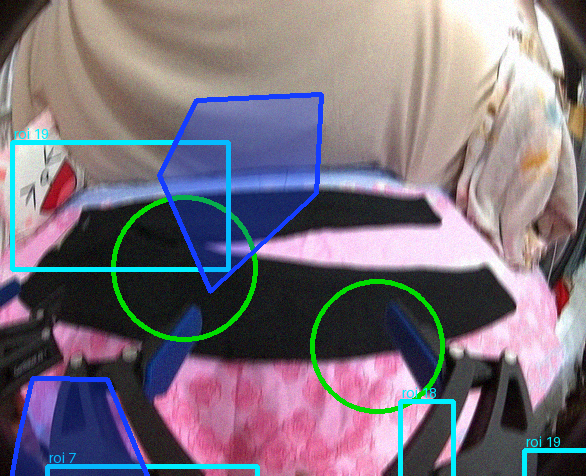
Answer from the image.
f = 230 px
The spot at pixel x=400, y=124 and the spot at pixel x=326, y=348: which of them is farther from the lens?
spot at pixel x=400, y=124

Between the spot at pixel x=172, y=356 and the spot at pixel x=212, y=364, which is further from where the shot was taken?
spot at pixel x=212, y=364

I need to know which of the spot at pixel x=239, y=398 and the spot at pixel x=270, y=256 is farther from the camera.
spot at pixel x=270, y=256

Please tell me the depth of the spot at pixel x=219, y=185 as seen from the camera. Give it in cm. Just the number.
53.2

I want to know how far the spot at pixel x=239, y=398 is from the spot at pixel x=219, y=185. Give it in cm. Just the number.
47.6

